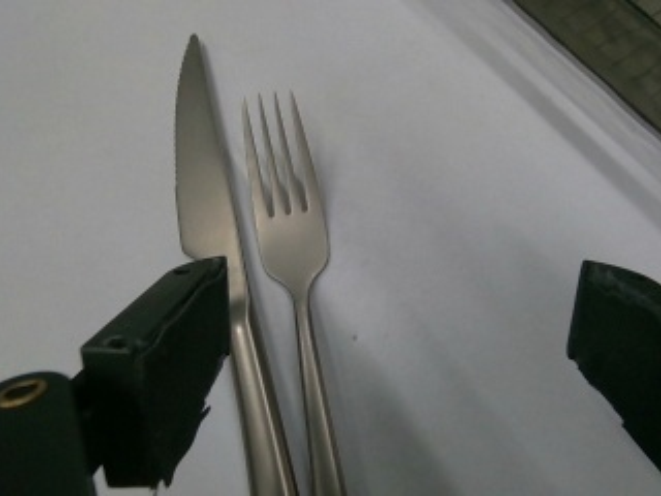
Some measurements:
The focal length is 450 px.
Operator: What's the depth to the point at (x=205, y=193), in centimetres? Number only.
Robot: 16.0
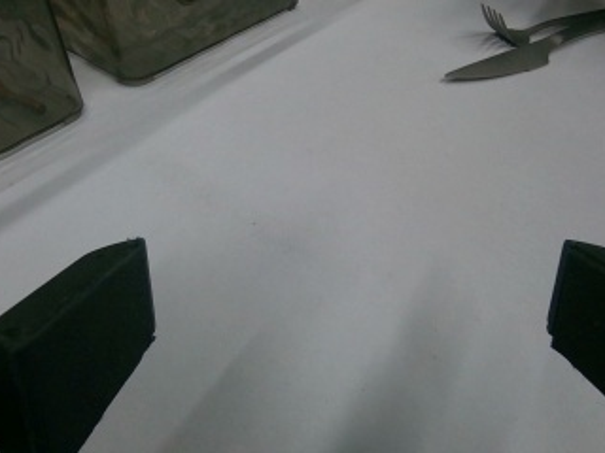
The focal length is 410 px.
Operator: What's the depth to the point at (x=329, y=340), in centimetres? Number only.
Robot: 13.5
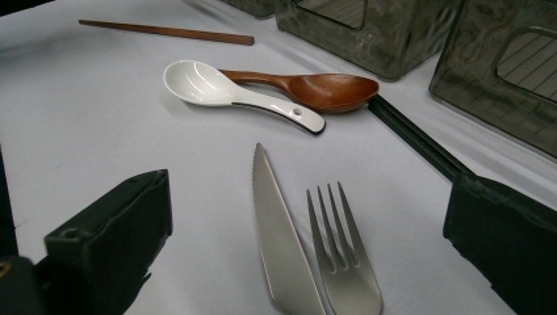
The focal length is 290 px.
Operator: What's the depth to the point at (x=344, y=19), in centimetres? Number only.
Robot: 22.3
